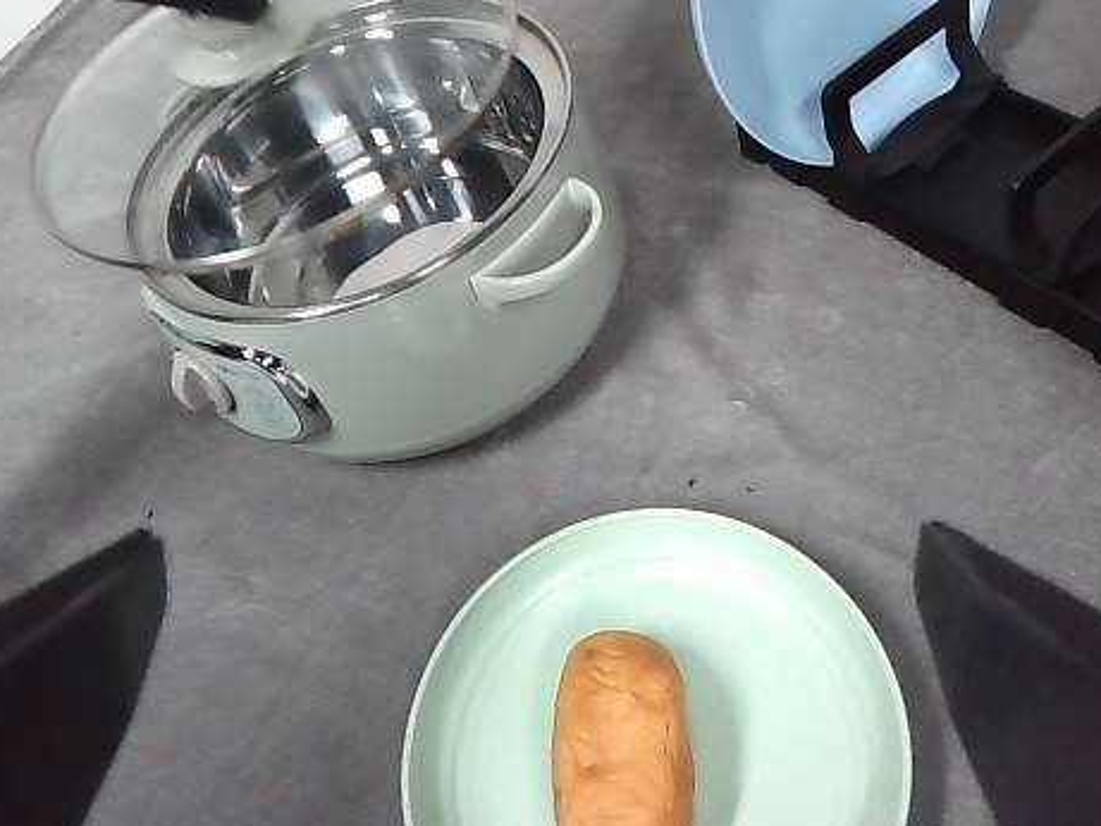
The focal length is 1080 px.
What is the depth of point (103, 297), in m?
0.733
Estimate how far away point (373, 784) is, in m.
0.467
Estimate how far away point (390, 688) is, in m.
0.494
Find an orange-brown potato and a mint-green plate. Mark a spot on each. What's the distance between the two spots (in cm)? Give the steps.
Orange-brown potato: pixel (624, 772), depth: about 39.1 cm
Mint-green plate: pixel (794, 700), depth: about 43.3 cm
Gap in the image plane: about 7.2 cm
Depth gap = 43.3 - 39.1 = 4.2 cm
Total distance = sqrt(gap in the image plane^2 + depth gap^2) = sqrt(7.2^2 + 4.2^2) = 8.3 cm
